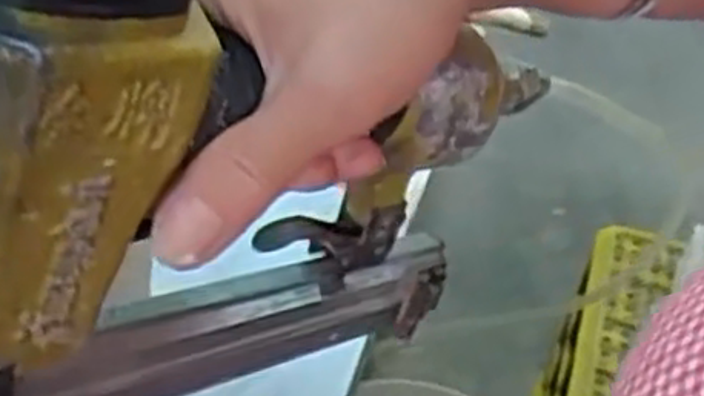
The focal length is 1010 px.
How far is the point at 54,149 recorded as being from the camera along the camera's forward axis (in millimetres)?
202

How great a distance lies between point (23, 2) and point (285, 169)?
0.080m

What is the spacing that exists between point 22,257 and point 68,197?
0.054 ft

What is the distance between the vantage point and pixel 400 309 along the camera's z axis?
395 mm

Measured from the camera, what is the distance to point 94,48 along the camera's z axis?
196 mm

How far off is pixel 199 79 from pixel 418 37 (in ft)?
0.215

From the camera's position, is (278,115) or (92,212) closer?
(92,212)

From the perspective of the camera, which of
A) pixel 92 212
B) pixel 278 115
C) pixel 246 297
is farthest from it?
pixel 246 297

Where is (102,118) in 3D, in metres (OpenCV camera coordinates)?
(-0.051, -0.016, 0.206)

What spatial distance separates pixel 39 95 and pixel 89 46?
14mm

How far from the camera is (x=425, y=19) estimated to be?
0.847 ft

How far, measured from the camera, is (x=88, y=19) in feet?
0.636

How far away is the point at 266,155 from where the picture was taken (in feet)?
0.799

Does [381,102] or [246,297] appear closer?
[381,102]

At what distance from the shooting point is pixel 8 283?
0.214 meters

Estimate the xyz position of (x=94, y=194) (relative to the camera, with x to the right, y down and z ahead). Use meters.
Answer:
(-0.055, -0.001, 0.214)

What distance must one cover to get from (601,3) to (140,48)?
16.8 cm

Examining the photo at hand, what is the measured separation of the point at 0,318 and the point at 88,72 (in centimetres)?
6.2

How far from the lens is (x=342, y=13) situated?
0.810 feet

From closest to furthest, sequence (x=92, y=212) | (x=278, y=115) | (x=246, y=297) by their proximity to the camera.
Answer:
(x=92, y=212), (x=278, y=115), (x=246, y=297)

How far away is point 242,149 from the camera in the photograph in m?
0.246

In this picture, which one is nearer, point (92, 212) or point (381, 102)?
point (92, 212)

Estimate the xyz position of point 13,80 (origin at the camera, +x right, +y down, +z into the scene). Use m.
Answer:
(-0.063, -0.022, 0.186)
